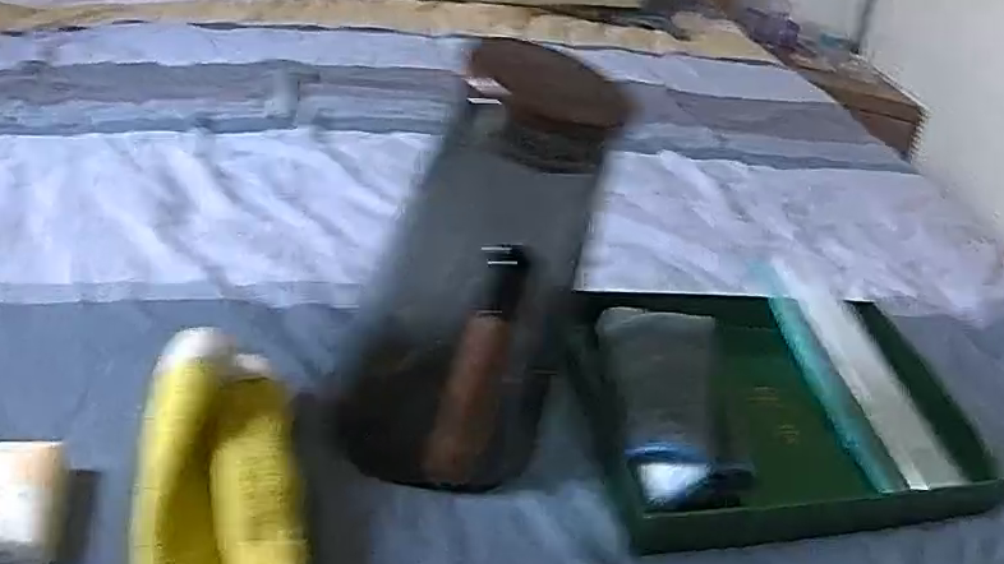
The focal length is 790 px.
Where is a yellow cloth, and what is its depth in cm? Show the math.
Location: (217, 528)
Opposite edges: (133, 506), (300, 489)
Apparent size = sqrt((300 - 133)**2 + (506 - 489)**2) = 168 px
True size ~ 8.7 cm
Distance = focal length * true size / apparent size = 790 * 8.7 / 168 = 40.9 cm
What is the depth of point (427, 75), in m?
1.032
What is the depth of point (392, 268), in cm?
41.2
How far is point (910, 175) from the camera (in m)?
0.978
